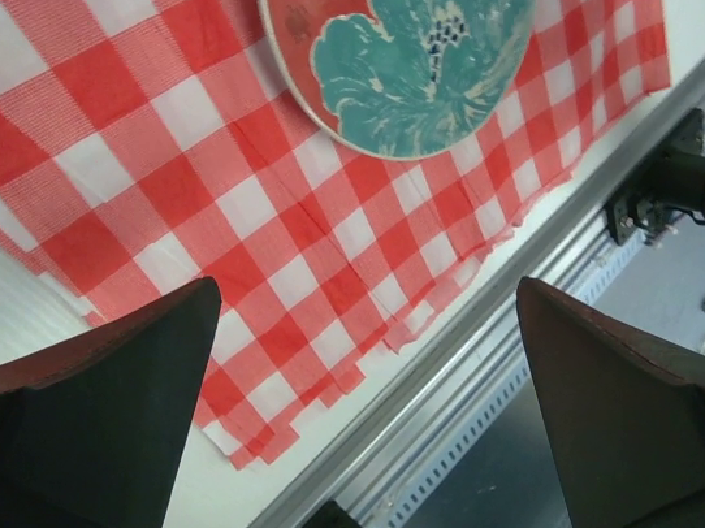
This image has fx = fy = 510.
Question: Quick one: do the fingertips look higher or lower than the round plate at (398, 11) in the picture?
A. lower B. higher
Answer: A.

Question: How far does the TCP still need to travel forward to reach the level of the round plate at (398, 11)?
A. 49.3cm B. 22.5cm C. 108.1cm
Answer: B.

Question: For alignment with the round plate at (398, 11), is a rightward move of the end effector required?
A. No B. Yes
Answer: B.

